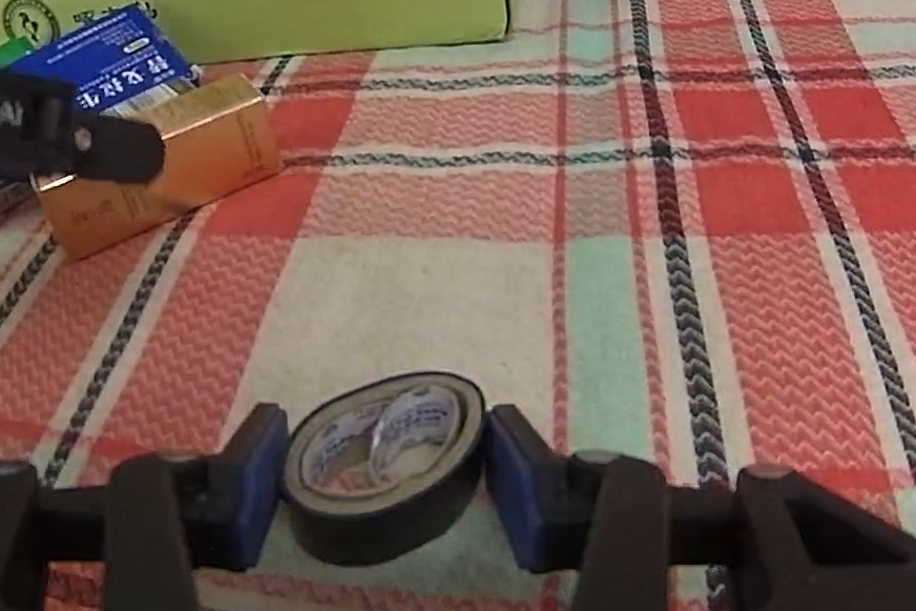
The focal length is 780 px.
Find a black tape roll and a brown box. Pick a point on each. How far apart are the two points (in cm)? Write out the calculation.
Black tape roll: at (382, 464), depth ≈ 12.9 cm
Brown box: at (220, 141), depth ≈ 25.1 cm
Difference in the image plane ≈ 8.7 cm
Depth difference = 25.1 − 12.9 = 12.2 cm
Total distance = √(difference in the image plane² + depth difference²) = √(8.7² + 12.2²) = 15.0 cm
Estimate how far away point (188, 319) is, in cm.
21.6
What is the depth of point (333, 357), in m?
0.196
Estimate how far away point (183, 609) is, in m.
0.063
